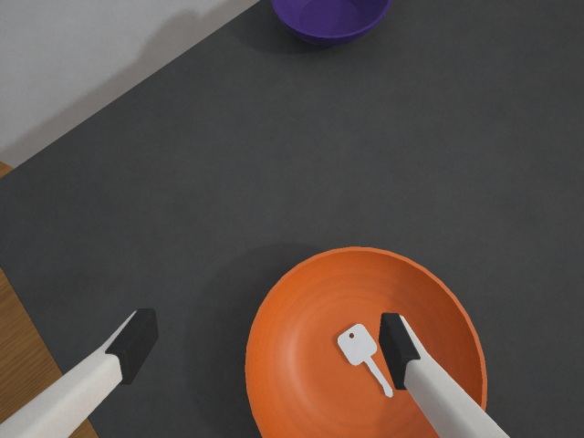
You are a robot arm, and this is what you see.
depth from camera for the surface at x=369, y=370
Answer in centimetres.
25.3 centimetres.
Could you estimate how far the bowl at x=314, y=364 is from the camera, in centimetres?
25.6 centimetres.
what is the distance from camera to the surface at x=179, y=135 minus the distance to the surface at x=290, y=280
Answer in centimetres.
8.2 centimetres.
Estimate the distance that separates the bowl at x=314, y=364 and the surface at x=179, y=135. Answer in centimetres.
24.8 centimetres.
Is the distance from the camera to the key at x=362, y=351 smaller than the distance from the camera to the surface at x=5, y=47?
Yes.
Can you measure the surface at x=488, y=180 to the key at x=362, y=351, in centimetres?
19.2 centimetres.
Tell me how far it is between the surface at x=5, y=47 and the surface at x=527, y=158. Answer in centimetres.
58.3 centimetres.
what depth is the surface at x=527, y=158 at
Answer in centimetres.
30.4 centimetres.
